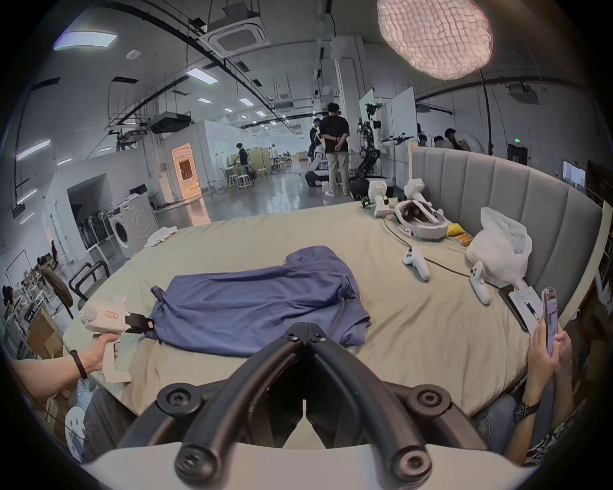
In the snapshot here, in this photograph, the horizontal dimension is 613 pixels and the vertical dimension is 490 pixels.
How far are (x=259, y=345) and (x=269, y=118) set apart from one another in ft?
26.701

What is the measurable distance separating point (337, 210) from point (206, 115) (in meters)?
8.079

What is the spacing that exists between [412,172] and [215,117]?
8.100 m

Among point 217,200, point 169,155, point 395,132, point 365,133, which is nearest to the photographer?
point 365,133

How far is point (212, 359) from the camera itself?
313 mm

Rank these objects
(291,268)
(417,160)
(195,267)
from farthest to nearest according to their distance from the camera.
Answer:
(417,160) > (195,267) > (291,268)

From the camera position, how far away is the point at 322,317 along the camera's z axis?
1.303ft

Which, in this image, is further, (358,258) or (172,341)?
(358,258)

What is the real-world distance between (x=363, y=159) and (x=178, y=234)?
108.85 inches

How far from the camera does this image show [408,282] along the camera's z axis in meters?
0.449

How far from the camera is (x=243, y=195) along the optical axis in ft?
15.167

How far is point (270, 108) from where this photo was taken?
19.622 ft

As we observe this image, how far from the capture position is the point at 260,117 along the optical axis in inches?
241.93

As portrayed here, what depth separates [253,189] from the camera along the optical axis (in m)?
5.071

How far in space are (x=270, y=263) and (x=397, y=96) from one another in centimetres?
337.5

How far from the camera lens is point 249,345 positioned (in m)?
0.347

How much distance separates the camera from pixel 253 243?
782 millimetres

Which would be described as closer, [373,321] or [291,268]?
[373,321]

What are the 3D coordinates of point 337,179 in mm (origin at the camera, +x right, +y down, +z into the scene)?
(593, -1271, 3307)

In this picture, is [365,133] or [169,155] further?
[169,155]

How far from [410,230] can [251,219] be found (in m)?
0.894

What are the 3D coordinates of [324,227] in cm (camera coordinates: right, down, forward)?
(8.2, -8.4, 84.2)

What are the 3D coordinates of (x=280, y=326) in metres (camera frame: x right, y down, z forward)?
(-0.061, 0.187, 0.387)
